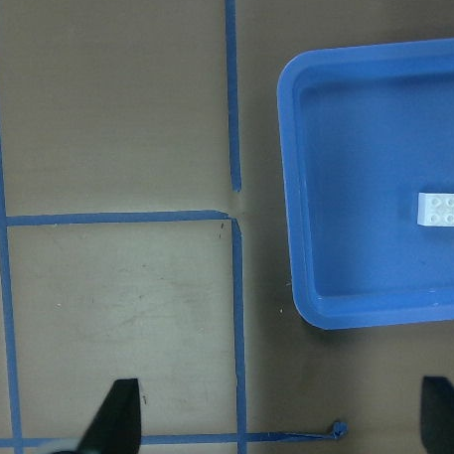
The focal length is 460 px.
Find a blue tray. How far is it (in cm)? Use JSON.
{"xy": [386, 123], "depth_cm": 46.1}
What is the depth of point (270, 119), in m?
0.464
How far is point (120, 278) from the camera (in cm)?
48.1
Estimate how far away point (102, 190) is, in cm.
47.3
